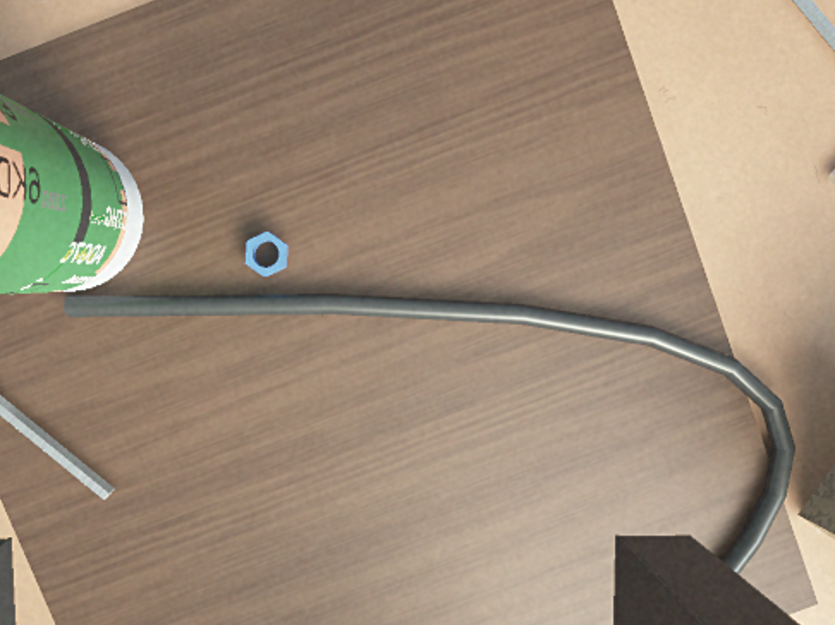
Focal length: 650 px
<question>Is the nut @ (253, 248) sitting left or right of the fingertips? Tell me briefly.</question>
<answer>My answer: left.</answer>
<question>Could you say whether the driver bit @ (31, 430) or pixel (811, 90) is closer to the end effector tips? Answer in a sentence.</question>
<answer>The driver bit @ (31, 430) is closer.</answer>
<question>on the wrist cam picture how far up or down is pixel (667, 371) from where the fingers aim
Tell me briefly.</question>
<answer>Target offset 2.3 cm up.</answer>
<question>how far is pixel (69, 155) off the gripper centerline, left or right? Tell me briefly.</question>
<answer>Should be 6.7 cm to the left.</answer>
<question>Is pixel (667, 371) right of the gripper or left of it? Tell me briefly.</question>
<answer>right</answer>
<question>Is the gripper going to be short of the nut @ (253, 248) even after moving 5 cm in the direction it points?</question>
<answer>Yes.</answer>
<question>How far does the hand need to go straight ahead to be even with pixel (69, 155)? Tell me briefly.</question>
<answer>6.1 cm or so.</answer>
